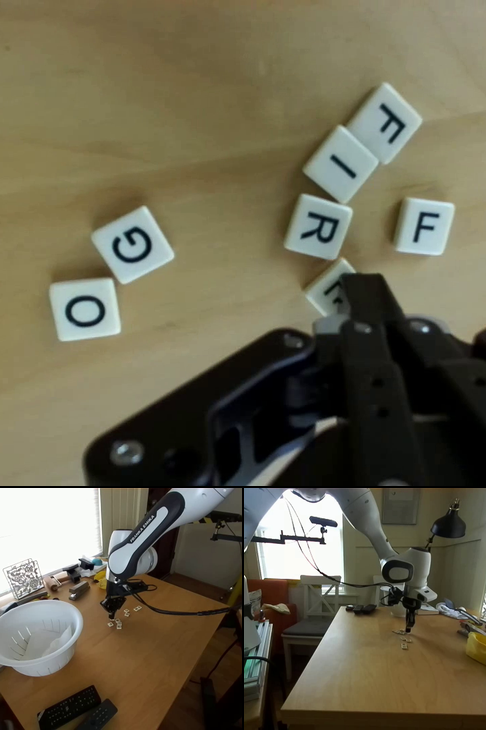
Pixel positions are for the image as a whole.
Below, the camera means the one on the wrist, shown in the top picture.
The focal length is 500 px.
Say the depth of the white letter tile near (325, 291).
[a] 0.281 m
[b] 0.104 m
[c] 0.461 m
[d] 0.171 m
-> [d] 0.171 m
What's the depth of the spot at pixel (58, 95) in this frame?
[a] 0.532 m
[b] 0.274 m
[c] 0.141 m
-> [c] 0.141 m
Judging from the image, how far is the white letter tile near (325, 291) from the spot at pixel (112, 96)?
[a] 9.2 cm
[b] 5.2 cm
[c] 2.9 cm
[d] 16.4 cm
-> [a] 9.2 cm
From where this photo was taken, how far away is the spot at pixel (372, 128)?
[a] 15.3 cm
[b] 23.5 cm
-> [a] 15.3 cm
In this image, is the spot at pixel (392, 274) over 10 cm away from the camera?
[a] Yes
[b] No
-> [a] Yes
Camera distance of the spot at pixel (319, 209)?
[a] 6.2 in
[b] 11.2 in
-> [a] 6.2 in
